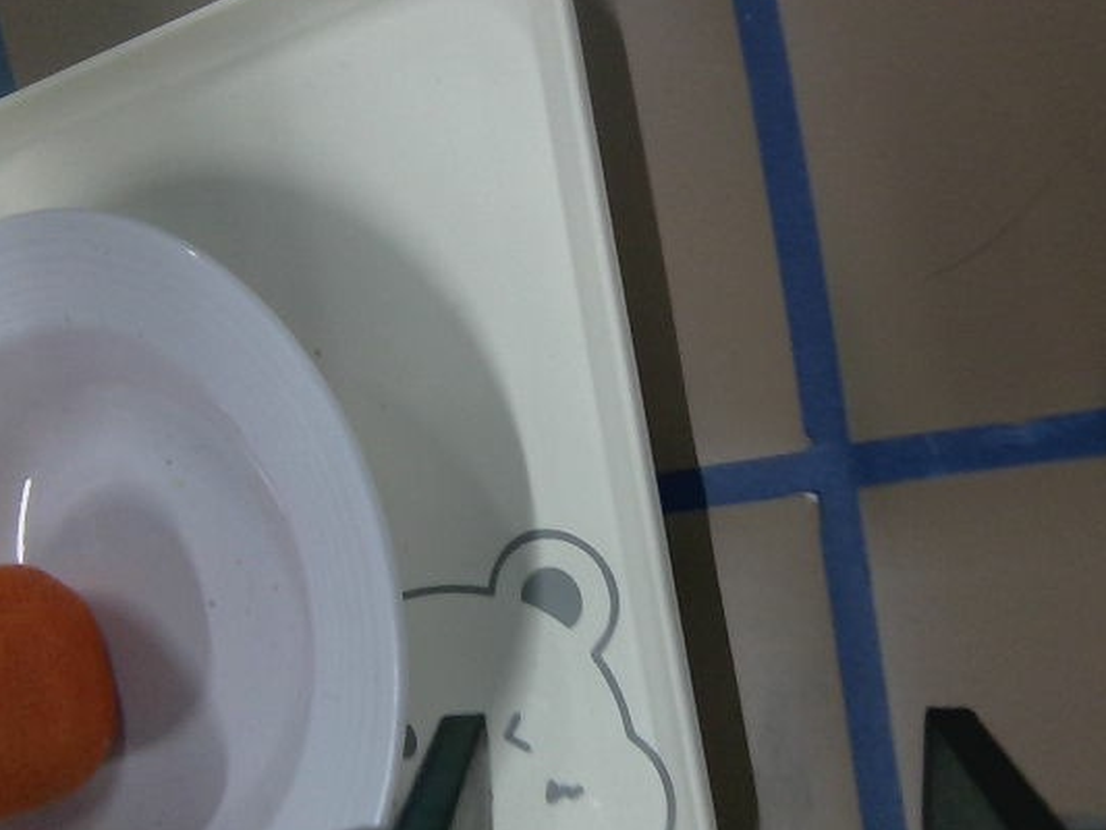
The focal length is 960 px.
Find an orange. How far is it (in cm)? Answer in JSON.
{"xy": [38, 683], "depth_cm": 25.3}
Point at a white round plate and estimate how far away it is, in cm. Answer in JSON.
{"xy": [162, 457], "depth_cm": 26.3}
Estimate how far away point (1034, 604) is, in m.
0.197
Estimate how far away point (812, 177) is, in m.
0.211
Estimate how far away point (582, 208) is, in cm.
22.7
